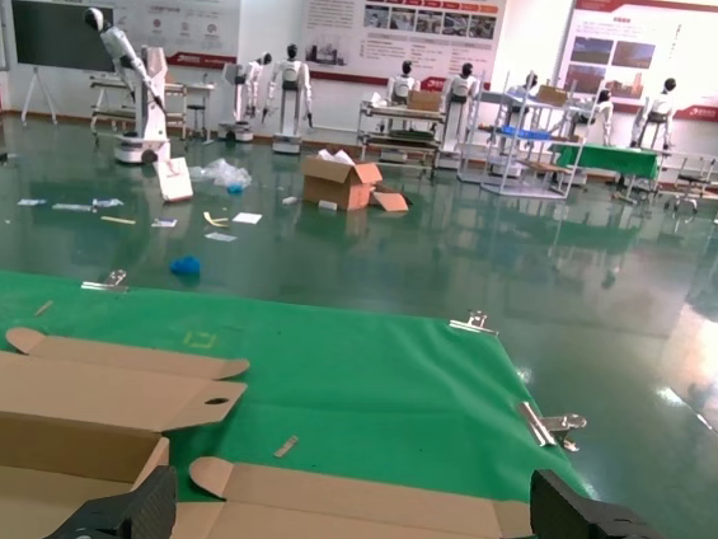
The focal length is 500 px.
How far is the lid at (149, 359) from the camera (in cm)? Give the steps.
Actual size: about 29.7 cm
Opposite edges: (7, 339), (242, 373)
Size in the image = sqrt((242 - 7)^2 + (373 - 339)^2) = 237 px
Distance from the camera = focal length * actual size / size in the image = 500 * 29.7 / 237 = 62.7 cm
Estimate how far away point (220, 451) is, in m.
0.477
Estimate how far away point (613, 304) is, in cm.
298.5
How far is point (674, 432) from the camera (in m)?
1.827
